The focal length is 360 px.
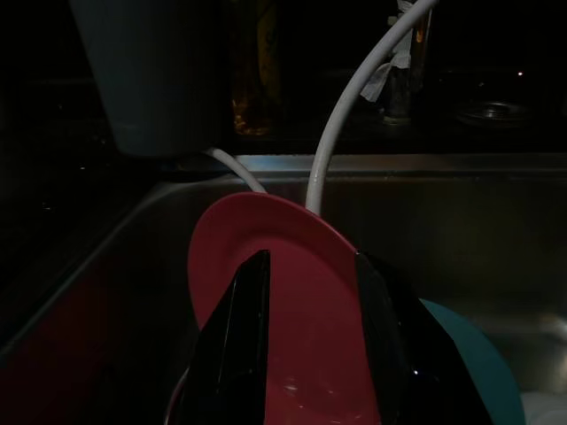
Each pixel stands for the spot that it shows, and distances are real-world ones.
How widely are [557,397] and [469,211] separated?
6.91 inches

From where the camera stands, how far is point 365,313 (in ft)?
0.31

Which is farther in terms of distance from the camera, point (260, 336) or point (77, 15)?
point (77, 15)

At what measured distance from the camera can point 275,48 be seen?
358mm

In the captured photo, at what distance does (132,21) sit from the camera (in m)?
0.28

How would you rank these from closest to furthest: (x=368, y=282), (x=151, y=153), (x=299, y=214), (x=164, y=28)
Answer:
(x=368, y=282)
(x=299, y=214)
(x=164, y=28)
(x=151, y=153)

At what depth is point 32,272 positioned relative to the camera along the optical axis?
0.21m

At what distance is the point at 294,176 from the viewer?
35.5cm

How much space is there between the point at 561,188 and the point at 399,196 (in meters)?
0.14

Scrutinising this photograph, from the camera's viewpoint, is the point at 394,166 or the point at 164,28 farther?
the point at 394,166

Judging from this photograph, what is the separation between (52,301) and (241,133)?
233mm

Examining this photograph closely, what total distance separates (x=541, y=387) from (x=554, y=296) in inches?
3.79

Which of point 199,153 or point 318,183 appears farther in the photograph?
point 199,153

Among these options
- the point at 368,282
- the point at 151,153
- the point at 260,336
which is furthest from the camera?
the point at 151,153

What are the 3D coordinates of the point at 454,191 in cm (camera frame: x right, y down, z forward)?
(16.7, -1.6, 34.5)

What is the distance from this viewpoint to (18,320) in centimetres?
19.6

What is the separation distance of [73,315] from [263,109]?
0.25 metres

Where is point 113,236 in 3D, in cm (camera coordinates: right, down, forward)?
(-13.2, 2.2, 28.3)

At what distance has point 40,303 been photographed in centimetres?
21.1

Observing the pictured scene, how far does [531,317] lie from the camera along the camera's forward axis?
380 millimetres

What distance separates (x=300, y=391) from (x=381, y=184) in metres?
0.20

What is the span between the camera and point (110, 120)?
342 mm

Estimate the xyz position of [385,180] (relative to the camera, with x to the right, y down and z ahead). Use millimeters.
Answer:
(102, -28, 350)
